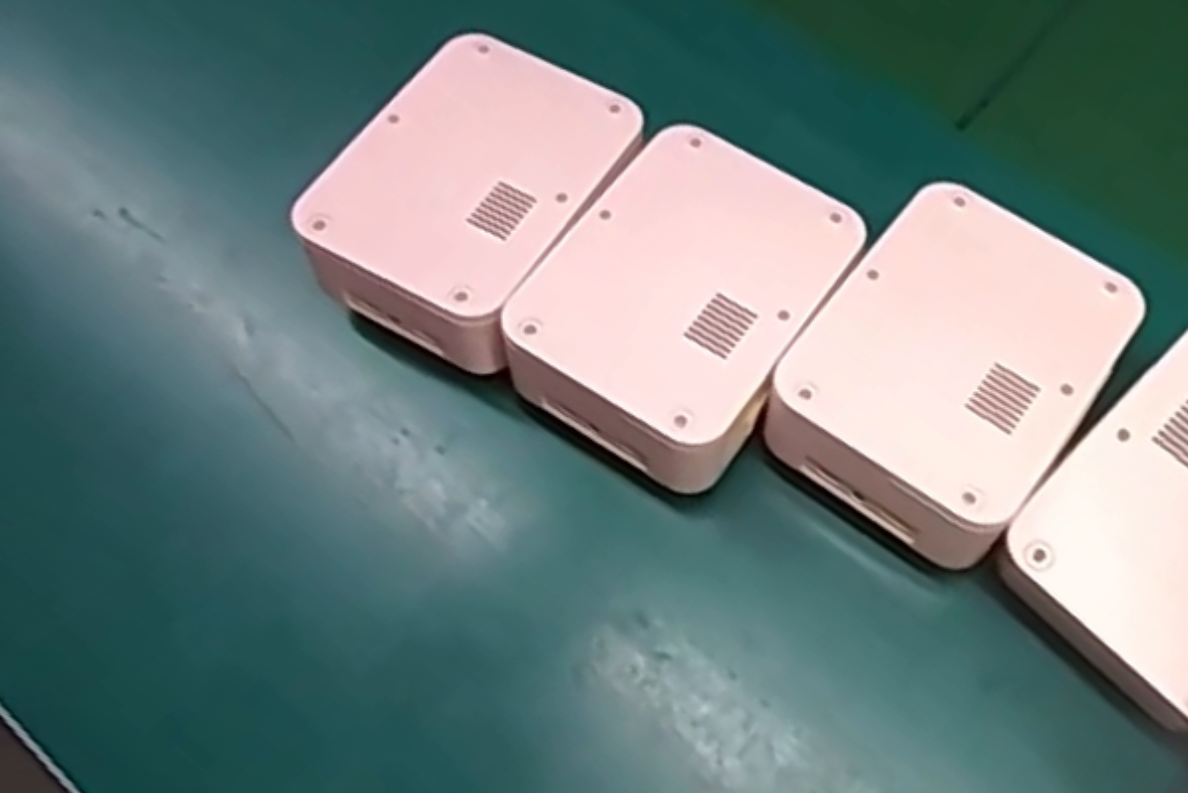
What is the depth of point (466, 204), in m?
0.465
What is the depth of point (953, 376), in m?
0.422
